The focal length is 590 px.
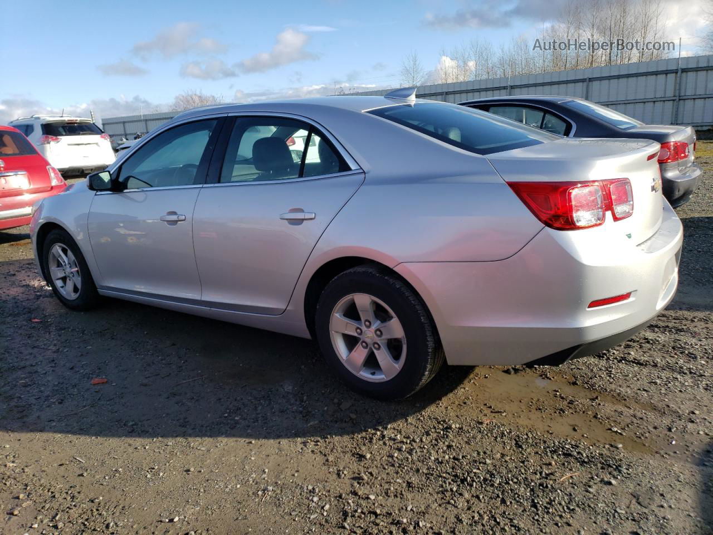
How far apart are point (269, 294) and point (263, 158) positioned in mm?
832

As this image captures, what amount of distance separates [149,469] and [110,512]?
0.31 meters

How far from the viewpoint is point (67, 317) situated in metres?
4.92

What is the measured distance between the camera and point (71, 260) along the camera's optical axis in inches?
193

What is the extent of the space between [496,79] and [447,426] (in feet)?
77.6

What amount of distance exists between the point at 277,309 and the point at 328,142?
3.33 ft

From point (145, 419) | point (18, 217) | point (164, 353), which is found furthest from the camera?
point (18, 217)

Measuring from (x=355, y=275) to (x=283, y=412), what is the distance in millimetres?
859

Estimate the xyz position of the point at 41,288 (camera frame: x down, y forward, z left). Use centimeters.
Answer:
(21, 595, 317)

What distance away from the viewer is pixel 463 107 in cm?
388

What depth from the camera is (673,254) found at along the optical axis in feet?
9.88

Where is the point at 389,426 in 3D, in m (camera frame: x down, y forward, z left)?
(0.80, 2.98, -0.17)

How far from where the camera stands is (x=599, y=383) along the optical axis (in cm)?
329

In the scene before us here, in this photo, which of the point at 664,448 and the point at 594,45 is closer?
the point at 664,448

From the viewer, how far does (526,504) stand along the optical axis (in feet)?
7.62

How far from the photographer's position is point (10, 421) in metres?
3.24

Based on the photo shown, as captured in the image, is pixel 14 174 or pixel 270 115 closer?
pixel 270 115

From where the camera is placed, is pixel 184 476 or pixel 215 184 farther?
pixel 215 184

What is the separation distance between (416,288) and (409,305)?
0.09 metres

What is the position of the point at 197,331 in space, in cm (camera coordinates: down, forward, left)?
(48, 448, 121)

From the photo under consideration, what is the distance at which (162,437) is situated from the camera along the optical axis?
300cm

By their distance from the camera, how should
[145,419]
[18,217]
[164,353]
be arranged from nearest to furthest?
[145,419] → [164,353] → [18,217]

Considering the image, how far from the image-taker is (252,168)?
3635 millimetres
